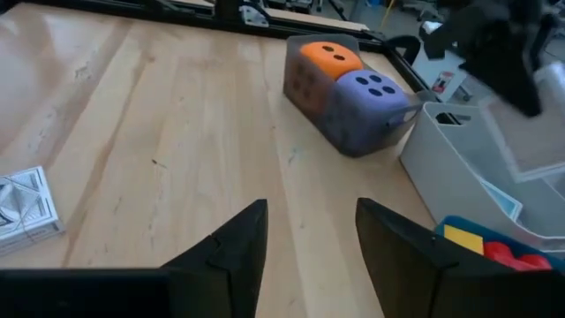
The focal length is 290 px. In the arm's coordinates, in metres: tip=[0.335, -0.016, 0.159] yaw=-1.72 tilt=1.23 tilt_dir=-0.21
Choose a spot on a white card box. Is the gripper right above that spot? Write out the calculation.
White card box: pixel (30, 222)
Spot straight below the gripper: below the picture
Error right in the picture ~ -0.189 m
Error up in the picture ~ 0.064 m
Picture right, in the arm's axes = (cos(yaw), sin(yaw)) = (cos(-1.72), sin(-1.72)) = (-0.149, -0.989)
Picture up, in the arm's axes = (-sin(yaw), cos(yaw)) = (0.989, -0.149)
Move = error right * picture right + error up * picture up = -0.189 * (-0.149, -0.989) + 0.064 * (0.989, -0.149) = (0.091, 0.177) m
New position = tip + move = (0.335, -0.016) + (0.091, 0.177) = (0.426, 0.161) m
Length of the move = sqrt(0.091**2 + 0.177**2) = 0.199 m
Lined up (within 0.02 m)? 0.199 >= 0.02, so no
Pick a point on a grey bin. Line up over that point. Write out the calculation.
Grey bin: pixel (450, 153)
Spot straight below the gripper: below the picture
Error right in the picture ~ 0.183 m
Error up in the picture ~ 0.165 m
Picture right, in the arm's axes = (cos(yaw), sin(yaw)) = (cos(-1.72), sin(-1.72)) = (-0.149, -0.989)
Picture up, in the arm's axes = (-sin(yaw), cos(yaw)) = (0.989, -0.149)
Move = error right * picture right + error up * picture up = 0.183 * (-0.149, -0.989) + 0.165 * (0.989, -0.149) = (0.136, -0.206) m
New position = tip + move = (0.335, -0.016) + (0.136, -0.206) = (0.471, -0.222) m
Length of the move = sqrt(0.136**2 + (-0.206)**2) = 0.247 m
Lined up already (within 0.02 m)? 0.247 >= 0.02, so no
